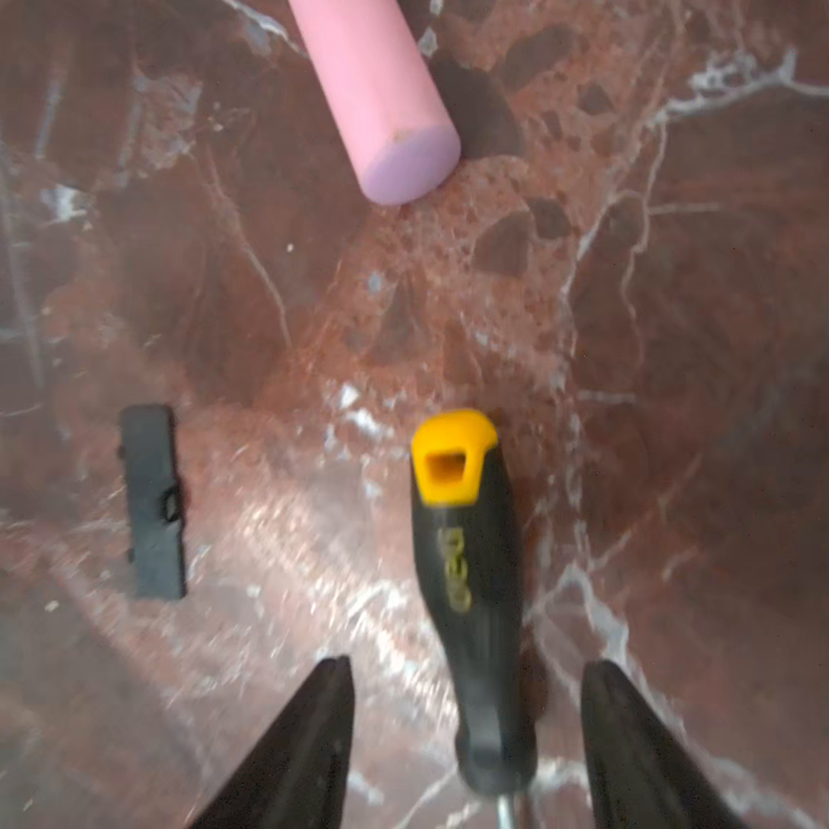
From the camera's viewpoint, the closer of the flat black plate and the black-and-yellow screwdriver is the black-and-yellow screwdriver.
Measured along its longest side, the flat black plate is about 58 millimeters.
